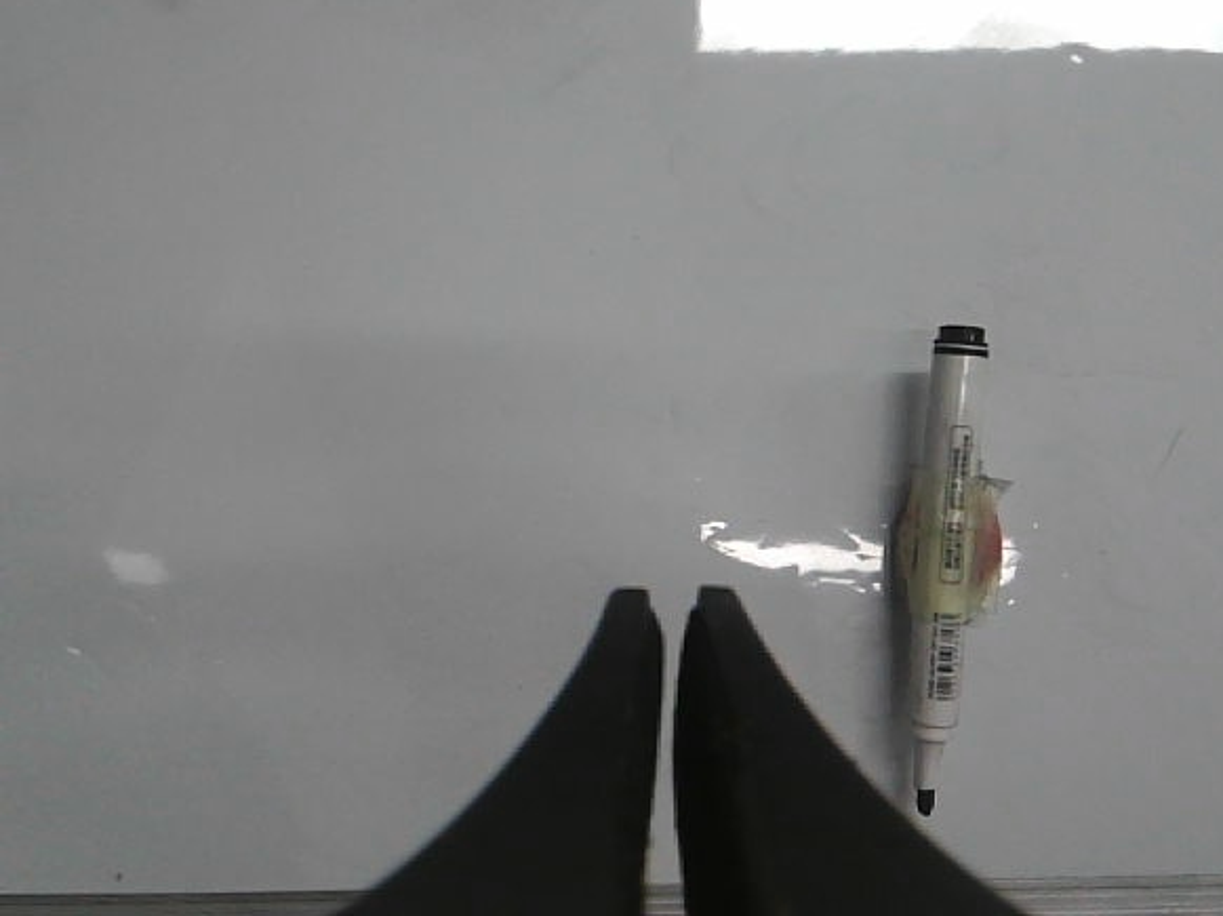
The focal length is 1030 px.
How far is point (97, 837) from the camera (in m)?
0.30
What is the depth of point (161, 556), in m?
0.31
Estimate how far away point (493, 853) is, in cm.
6.7
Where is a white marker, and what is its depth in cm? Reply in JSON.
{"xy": [952, 531], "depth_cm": 29.3}
